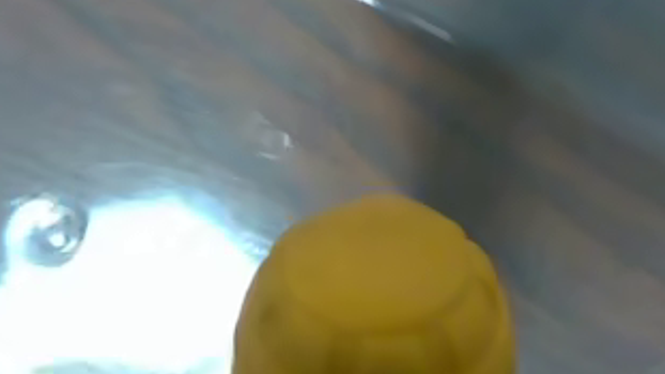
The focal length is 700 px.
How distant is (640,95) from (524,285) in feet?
0.168

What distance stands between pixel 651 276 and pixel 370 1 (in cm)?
9.3

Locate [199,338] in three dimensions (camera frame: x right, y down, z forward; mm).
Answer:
(-32, 37, 169)

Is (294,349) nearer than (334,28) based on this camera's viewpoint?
Yes

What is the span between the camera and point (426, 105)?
0.520 ft

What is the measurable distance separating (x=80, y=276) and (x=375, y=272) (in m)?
0.117

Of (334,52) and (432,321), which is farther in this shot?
(334,52)

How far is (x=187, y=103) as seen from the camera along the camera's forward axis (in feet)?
0.524

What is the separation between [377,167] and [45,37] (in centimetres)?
8.0

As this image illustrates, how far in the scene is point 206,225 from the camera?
0.164 metres

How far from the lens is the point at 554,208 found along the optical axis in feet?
0.530

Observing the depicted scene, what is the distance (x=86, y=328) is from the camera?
16.9 centimetres

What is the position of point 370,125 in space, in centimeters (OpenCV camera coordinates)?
(0.9, -1.4, 16.0)

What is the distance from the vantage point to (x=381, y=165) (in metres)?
0.161

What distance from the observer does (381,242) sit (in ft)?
0.237

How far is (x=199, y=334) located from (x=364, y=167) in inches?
2.25

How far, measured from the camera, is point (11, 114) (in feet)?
0.529

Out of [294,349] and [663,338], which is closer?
[294,349]

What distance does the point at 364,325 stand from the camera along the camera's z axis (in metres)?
0.068

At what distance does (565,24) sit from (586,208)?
0.042 m

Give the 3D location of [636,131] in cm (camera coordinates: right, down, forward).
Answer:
(7.0, -1.3, 15.8)
